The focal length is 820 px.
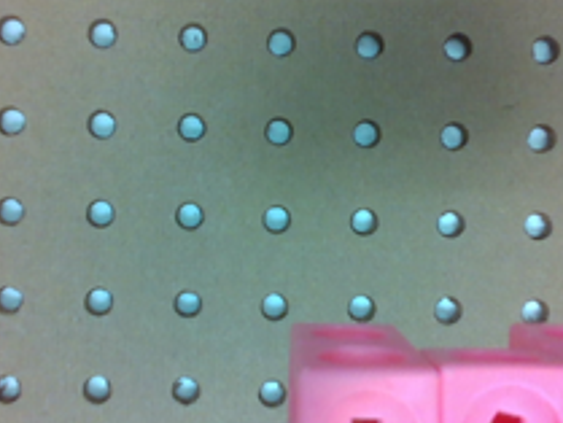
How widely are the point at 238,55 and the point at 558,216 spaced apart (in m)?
0.104

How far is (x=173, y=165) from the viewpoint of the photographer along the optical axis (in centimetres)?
23.5

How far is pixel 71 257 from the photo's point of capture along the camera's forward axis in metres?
0.234

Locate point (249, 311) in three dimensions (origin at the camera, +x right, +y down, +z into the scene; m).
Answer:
(-0.009, 0.029, 0.238)

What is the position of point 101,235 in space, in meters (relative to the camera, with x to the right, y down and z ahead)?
(-0.051, 0.007, 0.235)

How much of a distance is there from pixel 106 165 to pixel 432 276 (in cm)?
9.9

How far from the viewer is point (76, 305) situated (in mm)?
235

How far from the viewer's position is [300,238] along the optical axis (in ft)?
0.780

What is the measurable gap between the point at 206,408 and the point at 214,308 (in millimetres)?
29

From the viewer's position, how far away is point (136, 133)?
234 mm

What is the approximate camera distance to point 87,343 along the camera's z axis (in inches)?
9.27

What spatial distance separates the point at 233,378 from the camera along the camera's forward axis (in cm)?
23.8

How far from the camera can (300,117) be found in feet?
0.777

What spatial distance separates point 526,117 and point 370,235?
5.7cm

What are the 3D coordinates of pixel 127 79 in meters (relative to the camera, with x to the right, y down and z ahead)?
(-0.043, -0.037, 0.234)

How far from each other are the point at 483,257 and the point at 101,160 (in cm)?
11.4

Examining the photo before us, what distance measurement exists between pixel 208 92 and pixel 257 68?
0.051ft

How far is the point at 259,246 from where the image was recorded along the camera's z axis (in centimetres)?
23.7
